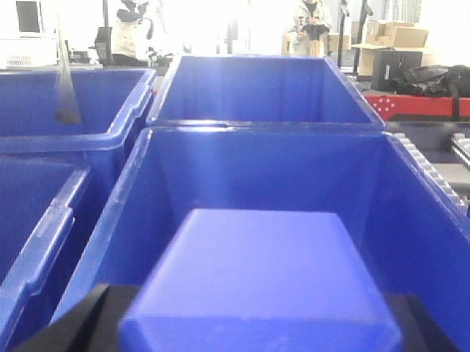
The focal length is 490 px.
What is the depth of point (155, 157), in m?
0.639
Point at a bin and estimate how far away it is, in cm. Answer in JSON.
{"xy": [237, 90], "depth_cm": 108.2}
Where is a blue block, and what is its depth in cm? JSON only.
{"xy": [259, 329], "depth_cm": 7.3}
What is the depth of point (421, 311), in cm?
10.4
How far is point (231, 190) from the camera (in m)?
0.703
